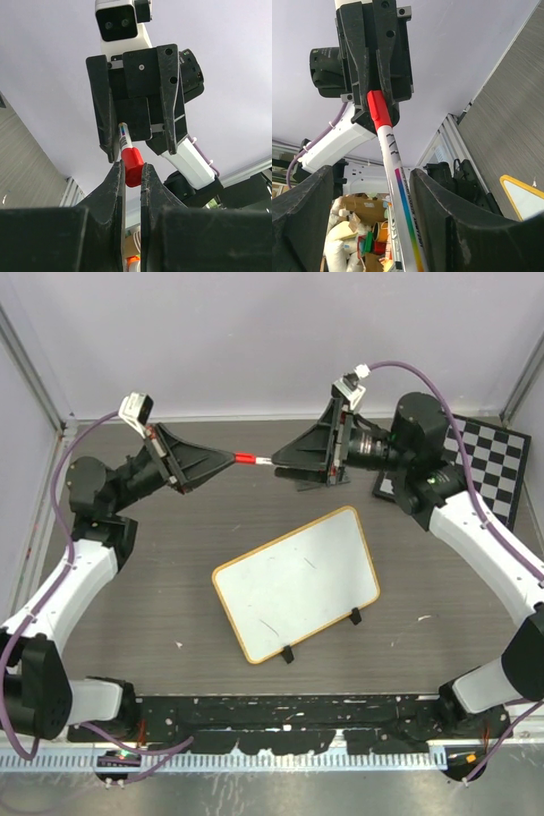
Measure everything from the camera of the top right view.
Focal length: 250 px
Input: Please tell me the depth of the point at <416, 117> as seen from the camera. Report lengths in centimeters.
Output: Approximately 85.7 centimeters
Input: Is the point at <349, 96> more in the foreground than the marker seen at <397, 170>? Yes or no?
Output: No
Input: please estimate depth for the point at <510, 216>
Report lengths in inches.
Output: Approximately 21.2 inches
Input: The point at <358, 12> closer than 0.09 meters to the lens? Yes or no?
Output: No
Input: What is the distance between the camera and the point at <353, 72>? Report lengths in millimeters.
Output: Approximately 240 millimeters
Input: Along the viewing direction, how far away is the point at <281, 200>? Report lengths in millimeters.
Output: Approximately 83 millimeters
